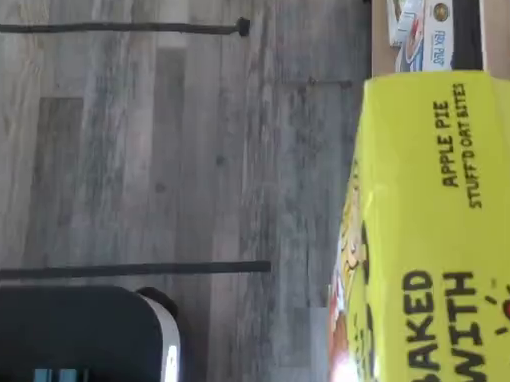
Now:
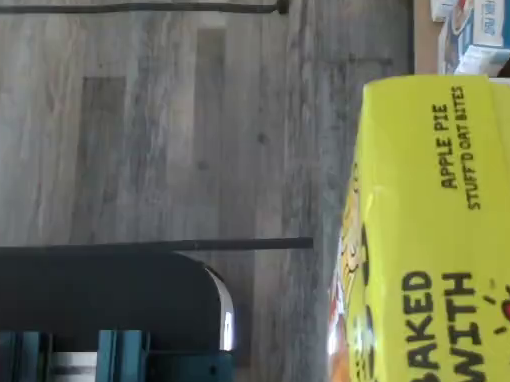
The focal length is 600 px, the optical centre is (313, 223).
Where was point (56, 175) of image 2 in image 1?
[10, 197]
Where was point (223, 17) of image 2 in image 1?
[183, 37]
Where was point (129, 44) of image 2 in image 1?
[87, 64]
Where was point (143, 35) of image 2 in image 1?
[101, 55]
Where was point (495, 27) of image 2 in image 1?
[444, 57]
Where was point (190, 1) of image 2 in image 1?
[150, 21]
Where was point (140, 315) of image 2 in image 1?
[79, 351]
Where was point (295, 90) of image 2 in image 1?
[254, 112]
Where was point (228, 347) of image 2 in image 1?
[171, 381]
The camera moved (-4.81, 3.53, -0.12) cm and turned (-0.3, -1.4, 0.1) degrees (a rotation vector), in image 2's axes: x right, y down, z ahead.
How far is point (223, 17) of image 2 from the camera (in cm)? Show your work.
In image 1: (183, 37)
Lens distortion: small
Corrected for the turn = (183, 37) rotated by (0.3, 1.4, -0.1) degrees = (198, 35)
Disparity in x = 198 - 223 = -25 px
Pixels from centre = 198 - 313 = -115 px
Depth = (focal length * move right - pixels from centre * move ahead) / disparity = (600 * (-4.81) - (-115) * (-0.12)) / (-25) = (-2886 - 13.8) / (-25) = -2899.8 / (-25) = 116.0 cm
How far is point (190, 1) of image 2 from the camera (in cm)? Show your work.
In image 1: (150, 21)
Lens distortion: small
Corrected for the turn = (150, 21) rotated by (0.3, 1.4, -0.1) degrees = (165, 19)
Disparity in x = 165 - 190 = -25 px
Pixels from centre = 165 - 313 = -148 px
Depth = (focal length * move right - pixels from centre * move ahead) / disparity = (600 * (-4.81) - (-148) * (-0.12)) / (-25) = (-2886 - 17.76) / (-25) = -2903.76 / (-25) = 116.2 cm
